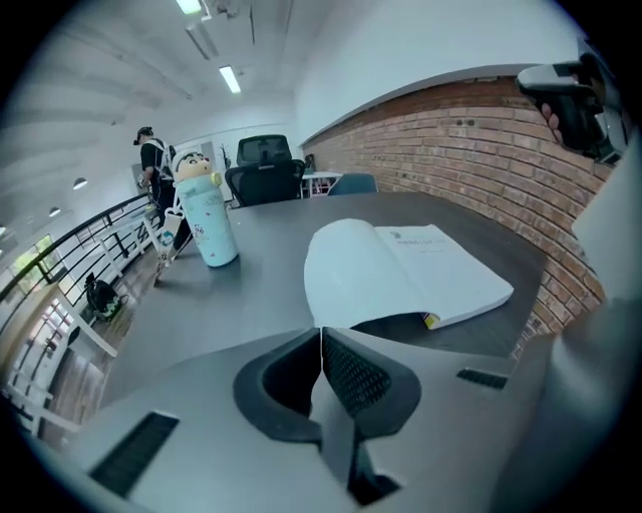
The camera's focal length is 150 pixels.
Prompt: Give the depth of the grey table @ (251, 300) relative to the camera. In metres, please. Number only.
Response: 0.211

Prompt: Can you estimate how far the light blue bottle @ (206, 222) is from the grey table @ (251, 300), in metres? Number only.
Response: 0.166

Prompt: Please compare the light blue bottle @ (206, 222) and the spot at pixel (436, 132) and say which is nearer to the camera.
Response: light blue bottle @ (206, 222)

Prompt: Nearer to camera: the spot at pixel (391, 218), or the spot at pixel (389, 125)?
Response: spot at pixel (391, 218)

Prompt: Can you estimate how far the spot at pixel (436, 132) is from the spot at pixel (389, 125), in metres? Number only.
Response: 0.497

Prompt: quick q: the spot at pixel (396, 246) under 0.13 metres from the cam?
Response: No

